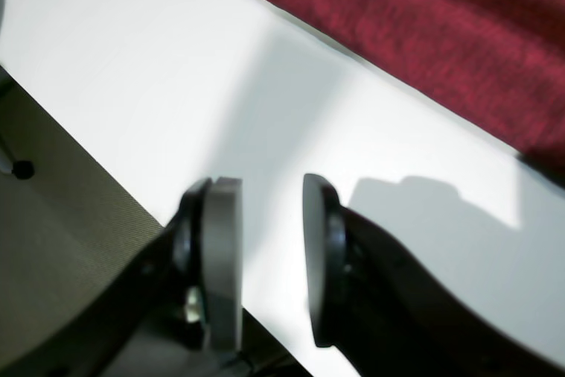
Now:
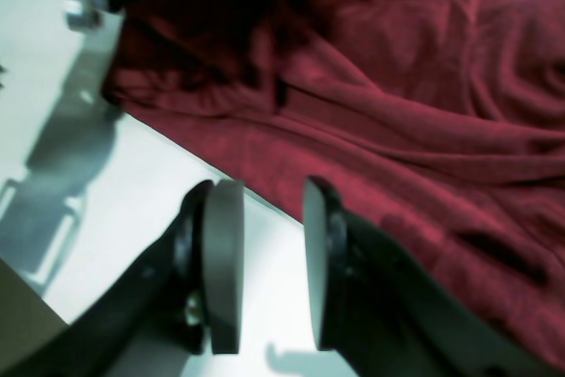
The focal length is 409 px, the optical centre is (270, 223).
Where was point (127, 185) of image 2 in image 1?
[184, 35]
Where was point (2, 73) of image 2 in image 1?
out of view
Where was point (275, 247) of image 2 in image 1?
[352, 101]
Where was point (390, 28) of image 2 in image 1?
out of view
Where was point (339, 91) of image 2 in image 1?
out of view
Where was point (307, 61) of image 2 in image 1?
out of view
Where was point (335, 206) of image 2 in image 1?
on the gripper
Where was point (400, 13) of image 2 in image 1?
out of view
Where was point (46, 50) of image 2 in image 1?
out of view
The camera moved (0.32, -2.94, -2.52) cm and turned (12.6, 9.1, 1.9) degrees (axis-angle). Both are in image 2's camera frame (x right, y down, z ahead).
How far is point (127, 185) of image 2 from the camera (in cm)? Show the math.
Match in image 1: (184, 35)
Lens distortion: small
Corrected for the turn = (184, 35) rotated by (-12.6, -9.1, -1.9) degrees = (117, 133)
Disparity in y = 133 - 185 = -52 px
Pixels from centre = 133 - 223 = -90 px
Depth = (focal length * move down - pixels from centre * move ahead) / disparity = (409 * (-2.94) - (-90) * (-2.52)) / (-52) = (-1202.46 - 226.8) / (-52) = -1429.26 / (-52) = 27.5 cm
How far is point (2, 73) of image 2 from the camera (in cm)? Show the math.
Match in image 1: out of view, so can't triangulate
Depth by eye ≈ 33.4 cm
